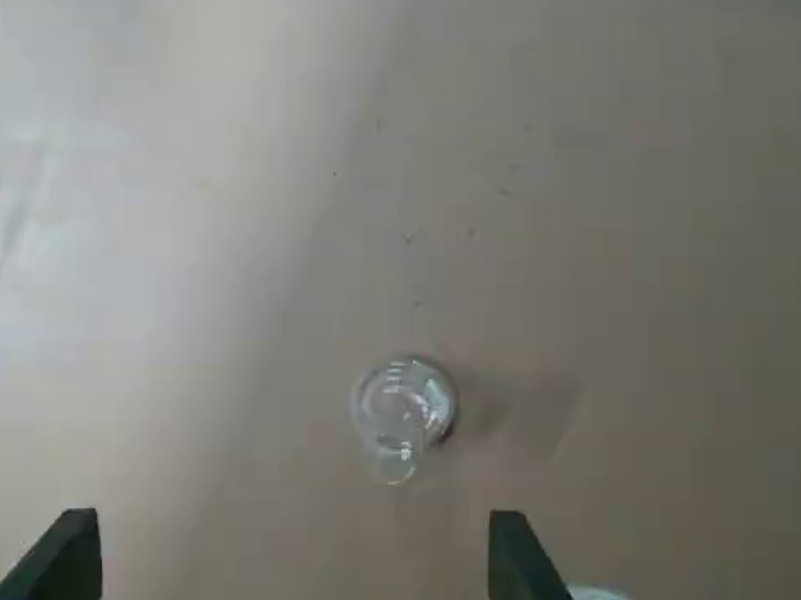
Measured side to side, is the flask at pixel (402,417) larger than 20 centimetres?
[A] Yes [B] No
B
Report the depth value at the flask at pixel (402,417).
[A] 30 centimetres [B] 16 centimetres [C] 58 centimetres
C
